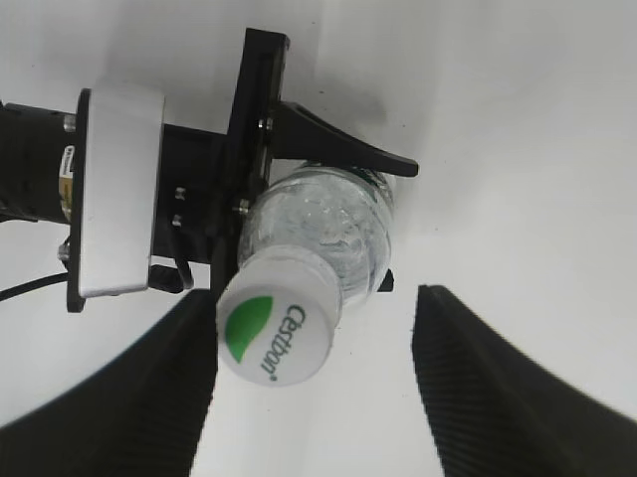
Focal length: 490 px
Could you tell me how far to the left or right the white cap is from the fingers in inches? Leave out the unit. Use signs: + is right.
-0.3

Robot, how far up or down in your own frame do you need to shift to line up with the white cap in inches? Leave out the unit. Positive means up.
0.3

